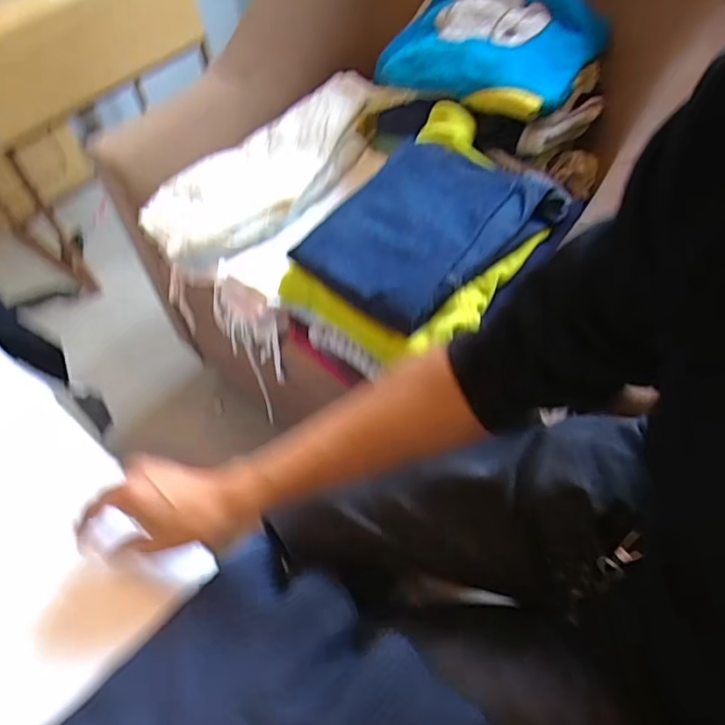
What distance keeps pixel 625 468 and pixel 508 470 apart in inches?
3.92

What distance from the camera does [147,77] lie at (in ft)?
4.517

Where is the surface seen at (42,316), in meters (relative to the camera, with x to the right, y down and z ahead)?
(-0.763, -0.110, 1.366)

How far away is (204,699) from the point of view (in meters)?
0.448

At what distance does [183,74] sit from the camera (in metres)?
1.416

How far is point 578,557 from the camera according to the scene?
52.6 cm

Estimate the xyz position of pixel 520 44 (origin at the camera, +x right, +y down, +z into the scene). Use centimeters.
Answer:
(22.2, -44.7, 80.5)

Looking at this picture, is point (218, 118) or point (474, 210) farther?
point (218, 118)

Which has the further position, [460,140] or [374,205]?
[460,140]

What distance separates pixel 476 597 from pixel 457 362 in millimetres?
288

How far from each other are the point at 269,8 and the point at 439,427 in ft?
2.995

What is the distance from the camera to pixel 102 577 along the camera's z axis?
50.9 centimetres

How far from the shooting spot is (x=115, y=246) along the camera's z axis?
1.494m

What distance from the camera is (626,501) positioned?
49.2 cm

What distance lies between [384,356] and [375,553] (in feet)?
0.715

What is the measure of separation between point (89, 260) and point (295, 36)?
31.04 inches

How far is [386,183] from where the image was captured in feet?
2.467

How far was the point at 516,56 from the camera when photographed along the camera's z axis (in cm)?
79.7

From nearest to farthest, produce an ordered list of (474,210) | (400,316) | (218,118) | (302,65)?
(400,316)
(474,210)
(218,118)
(302,65)

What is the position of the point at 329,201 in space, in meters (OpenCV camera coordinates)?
(-0.054, -0.265, 0.942)

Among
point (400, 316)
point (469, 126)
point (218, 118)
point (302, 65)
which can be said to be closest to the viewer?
point (400, 316)

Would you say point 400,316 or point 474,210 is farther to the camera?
point 474,210

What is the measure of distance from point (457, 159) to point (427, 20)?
0.278 meters
